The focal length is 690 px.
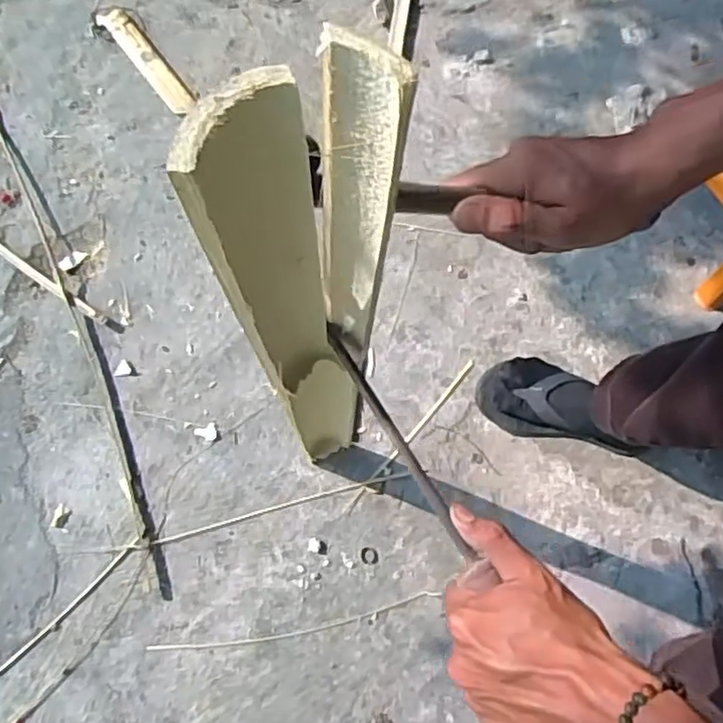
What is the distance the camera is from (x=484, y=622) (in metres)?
0.39

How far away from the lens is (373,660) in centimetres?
101.8

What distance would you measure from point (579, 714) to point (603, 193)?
0.932 ft

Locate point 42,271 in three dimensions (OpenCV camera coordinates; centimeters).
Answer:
(-53.7, -15.2, 115.4)

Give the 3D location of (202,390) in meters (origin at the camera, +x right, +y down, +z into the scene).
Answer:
(-0.256, 0.047, 1.107)

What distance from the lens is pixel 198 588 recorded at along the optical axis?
1030 millimetres

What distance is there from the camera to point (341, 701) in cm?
99.8

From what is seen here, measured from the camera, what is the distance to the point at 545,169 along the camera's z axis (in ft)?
1.29

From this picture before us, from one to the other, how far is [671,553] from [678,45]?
0.97m

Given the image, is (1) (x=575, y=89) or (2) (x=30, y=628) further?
(1) (x=575, y=89)

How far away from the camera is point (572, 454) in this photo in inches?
44.04

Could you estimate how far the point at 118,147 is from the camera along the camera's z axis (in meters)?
1.22

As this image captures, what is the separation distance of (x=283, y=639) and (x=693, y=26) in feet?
4.52

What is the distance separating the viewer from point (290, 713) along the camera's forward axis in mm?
983

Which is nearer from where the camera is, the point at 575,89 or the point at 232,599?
the point at 232,599

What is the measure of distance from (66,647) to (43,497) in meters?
0.22

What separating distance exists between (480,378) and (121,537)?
61.1 centimetres

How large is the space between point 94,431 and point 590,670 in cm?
89.9

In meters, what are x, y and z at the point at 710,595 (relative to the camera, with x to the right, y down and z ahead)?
(0.536, 0.359, 1.063)

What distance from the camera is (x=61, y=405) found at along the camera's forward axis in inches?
43.01

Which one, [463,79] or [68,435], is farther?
[463,79]
